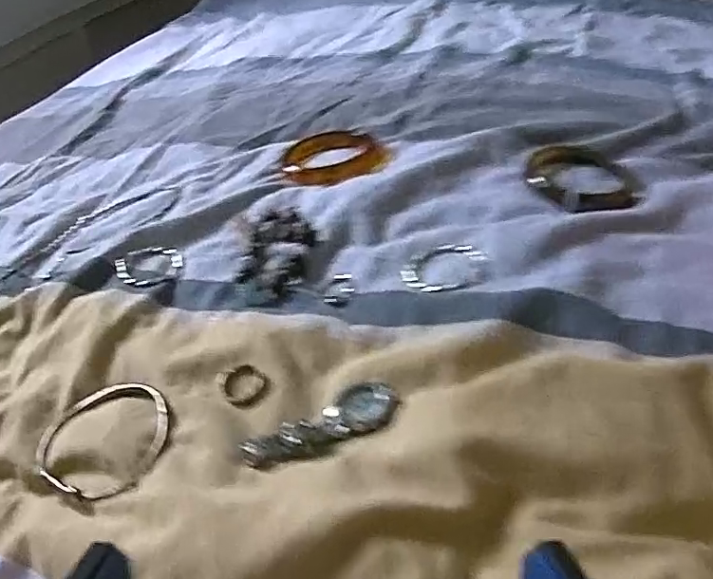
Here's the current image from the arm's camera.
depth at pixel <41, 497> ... 22.4 cm
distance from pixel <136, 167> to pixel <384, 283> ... 30.0 cm
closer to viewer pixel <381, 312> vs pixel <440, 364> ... Pixel <440, 364>
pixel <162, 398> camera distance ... 25.7 cm
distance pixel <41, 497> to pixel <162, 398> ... 7.5 cm
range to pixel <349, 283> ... 30.7 cm
